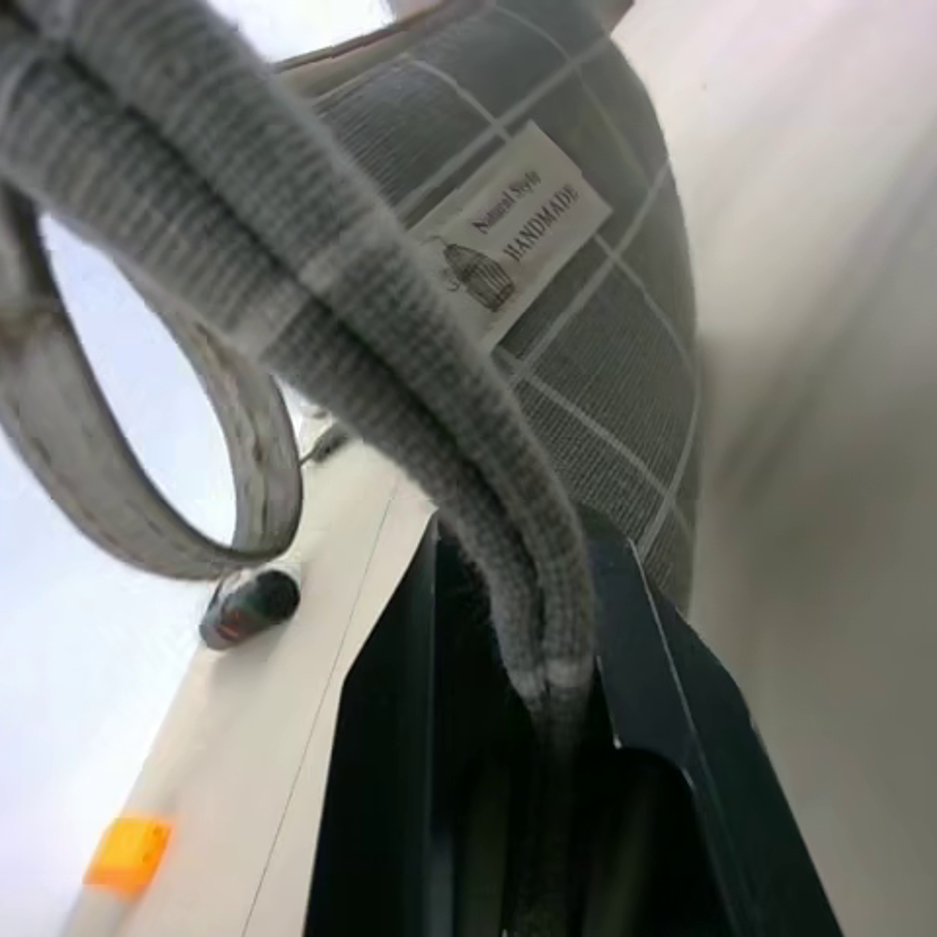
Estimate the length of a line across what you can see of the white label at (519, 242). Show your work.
Actual size ≈ 2.1 cm
Edge pixels: (465, 184), (553, 279)
Size in the image = √((553 − 465)² + (279 − 184)²) = 129 px
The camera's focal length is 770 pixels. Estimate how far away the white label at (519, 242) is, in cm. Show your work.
Distance from the camera = focal length × actual size / size in the image = 770 × 2.1 / 129 = 12.5 cm
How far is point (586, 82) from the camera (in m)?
0.150
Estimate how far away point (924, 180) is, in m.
0.205
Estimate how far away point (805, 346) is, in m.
0.206
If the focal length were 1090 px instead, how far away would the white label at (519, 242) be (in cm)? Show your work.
Distance from the camera = focal length × actual size / size in the image = 1090 × 2.1 / 129 = 17.7 cm
